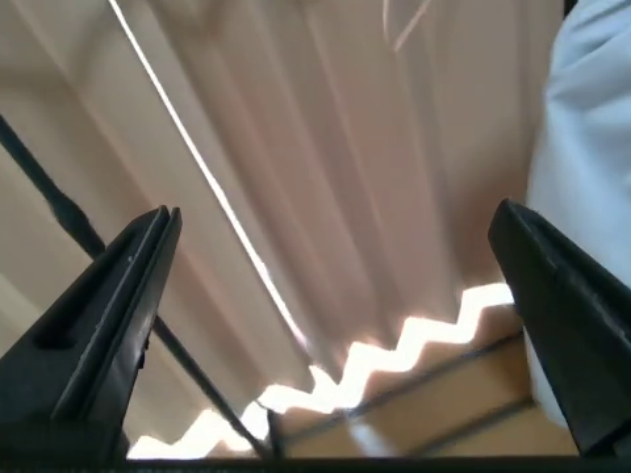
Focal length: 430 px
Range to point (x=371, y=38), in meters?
0.703 meters
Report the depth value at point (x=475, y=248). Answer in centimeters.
103.9 centimeters
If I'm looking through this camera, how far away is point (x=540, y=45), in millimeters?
799 millimeters
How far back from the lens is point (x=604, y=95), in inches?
13.1 inches
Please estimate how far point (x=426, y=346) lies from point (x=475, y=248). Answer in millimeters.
301 millimeters
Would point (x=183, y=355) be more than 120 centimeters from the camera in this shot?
no
